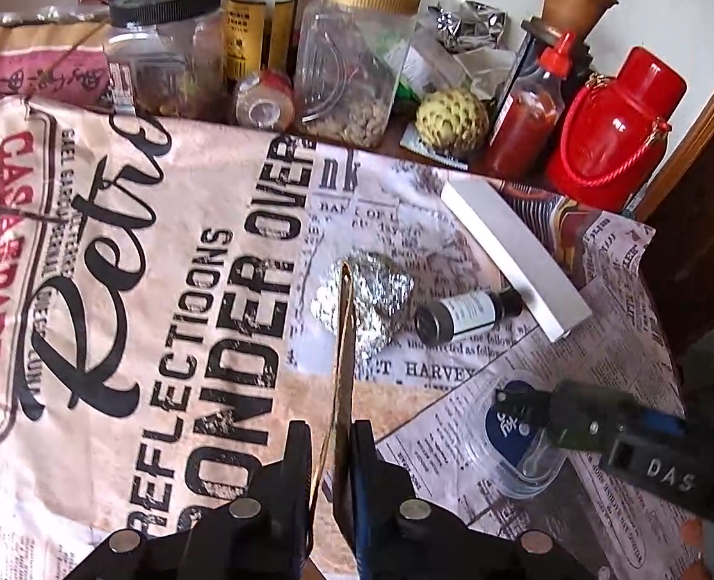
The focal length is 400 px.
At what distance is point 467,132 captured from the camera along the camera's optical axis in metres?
0.34

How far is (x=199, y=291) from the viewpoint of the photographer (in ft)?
0.77

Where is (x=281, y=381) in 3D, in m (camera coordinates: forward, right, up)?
(0.211, -0.042, -0.050)

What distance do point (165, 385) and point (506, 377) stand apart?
209 mm

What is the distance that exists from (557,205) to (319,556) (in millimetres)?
361

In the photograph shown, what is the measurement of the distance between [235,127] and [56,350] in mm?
225

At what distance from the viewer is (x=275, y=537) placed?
6.8cm

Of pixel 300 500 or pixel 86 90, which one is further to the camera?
pixel 86 90

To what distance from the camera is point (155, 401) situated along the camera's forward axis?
189mm

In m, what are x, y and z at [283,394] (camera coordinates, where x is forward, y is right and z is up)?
(0.207, -0.040, -0.056)

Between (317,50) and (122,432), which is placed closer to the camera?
(122,432)

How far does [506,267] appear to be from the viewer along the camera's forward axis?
288mm

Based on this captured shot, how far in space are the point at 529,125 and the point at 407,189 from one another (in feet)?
0.50

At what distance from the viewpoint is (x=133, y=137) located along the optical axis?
272 millimetres

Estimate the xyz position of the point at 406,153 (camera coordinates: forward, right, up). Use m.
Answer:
(0.369, 0.049, 0.134)

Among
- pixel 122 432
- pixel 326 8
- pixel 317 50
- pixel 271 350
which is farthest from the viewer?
pixel 317 50

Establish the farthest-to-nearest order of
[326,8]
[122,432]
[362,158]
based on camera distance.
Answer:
[362,158] → [326,8] → [122,432]

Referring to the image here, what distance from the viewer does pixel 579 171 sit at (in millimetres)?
325

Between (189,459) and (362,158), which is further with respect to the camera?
(362,158)

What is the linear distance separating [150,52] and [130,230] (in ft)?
0.47

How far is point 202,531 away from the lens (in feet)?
0.20

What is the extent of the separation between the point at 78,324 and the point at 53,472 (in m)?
0.10

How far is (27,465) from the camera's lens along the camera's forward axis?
0.480ft
